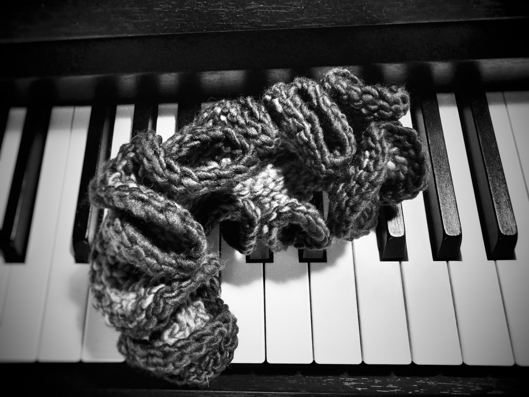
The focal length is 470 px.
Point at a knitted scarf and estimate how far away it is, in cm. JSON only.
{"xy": [245, 201], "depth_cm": 23.5}
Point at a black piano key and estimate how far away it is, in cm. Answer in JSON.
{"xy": [487, 176], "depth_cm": 25.8}
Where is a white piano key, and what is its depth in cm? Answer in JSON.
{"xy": [473, 263], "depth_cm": 25.4}
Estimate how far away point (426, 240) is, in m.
0.257
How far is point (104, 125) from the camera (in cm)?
27.5
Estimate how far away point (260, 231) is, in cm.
23.5
